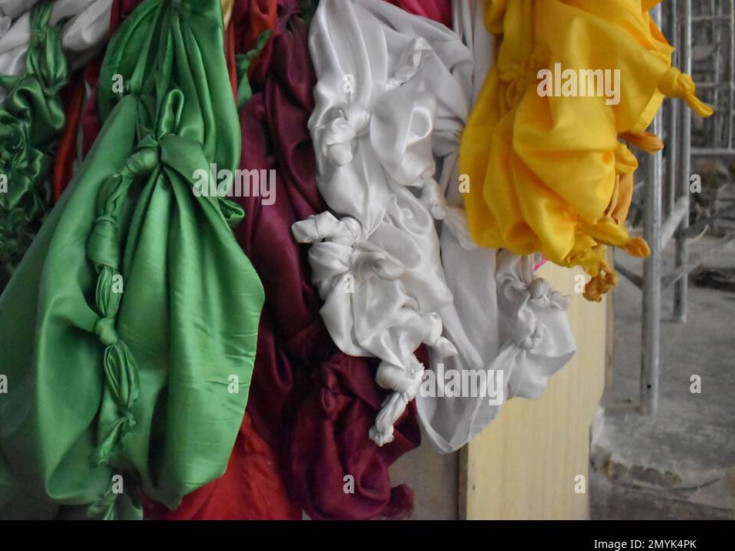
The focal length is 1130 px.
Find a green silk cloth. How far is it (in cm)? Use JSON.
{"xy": [121, 295], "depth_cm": 142.0}
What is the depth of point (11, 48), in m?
1.674
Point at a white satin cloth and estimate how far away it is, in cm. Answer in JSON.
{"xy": [401, 212], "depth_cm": 150.8}
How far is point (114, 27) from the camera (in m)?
1.615
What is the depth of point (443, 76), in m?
1.538
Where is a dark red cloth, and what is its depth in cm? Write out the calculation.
Position in the image: (294, 329)
Endpoints: (274, 36), (343, 518)
Size in pixels = √((343 - 274)² + (518 - 36)²) = 487 px
True size ≈ 64.6 cm
Distance = focal length · true size / size in pixels = 1130 · 64.6 / 487 = 149.9 cm
